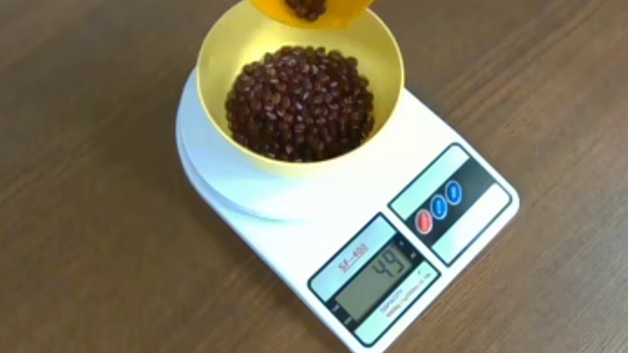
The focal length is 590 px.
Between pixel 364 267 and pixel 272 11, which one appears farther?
pixel 364 267

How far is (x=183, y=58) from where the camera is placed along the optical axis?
45.0 centimetres

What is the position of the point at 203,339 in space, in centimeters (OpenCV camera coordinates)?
(-7.0, 10.3, 36.4)

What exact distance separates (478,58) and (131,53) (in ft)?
0.864

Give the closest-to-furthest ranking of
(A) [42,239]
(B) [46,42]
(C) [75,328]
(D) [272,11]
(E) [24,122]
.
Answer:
(D) [272,11], (C) [75,328], (A) [42,239], (E) [24,122], (B) [46,42]

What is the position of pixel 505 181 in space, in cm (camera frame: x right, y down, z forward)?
(12.8, 0.4, 39.5)

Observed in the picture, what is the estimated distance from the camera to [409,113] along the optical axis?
40.5cm

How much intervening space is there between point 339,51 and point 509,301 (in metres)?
0.198

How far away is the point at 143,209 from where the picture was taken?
399mm

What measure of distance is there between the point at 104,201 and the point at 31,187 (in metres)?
0.053

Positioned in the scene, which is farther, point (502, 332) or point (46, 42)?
point (46, 42)

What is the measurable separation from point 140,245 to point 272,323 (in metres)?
0.103

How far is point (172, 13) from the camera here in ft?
1.531

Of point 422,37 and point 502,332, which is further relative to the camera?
point 422,37

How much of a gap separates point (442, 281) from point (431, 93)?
0.483ft

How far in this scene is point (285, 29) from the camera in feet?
1.277

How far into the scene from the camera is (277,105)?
375 mm

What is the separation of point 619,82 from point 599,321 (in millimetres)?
186

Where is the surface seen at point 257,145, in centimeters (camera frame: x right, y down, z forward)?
(-3.5, -1.9, 36.8)

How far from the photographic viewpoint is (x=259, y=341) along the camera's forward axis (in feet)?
1.197

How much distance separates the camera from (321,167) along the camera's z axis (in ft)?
1.068

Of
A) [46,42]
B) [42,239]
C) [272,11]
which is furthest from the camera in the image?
[46,42]

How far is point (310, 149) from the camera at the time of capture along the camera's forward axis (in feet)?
1.197
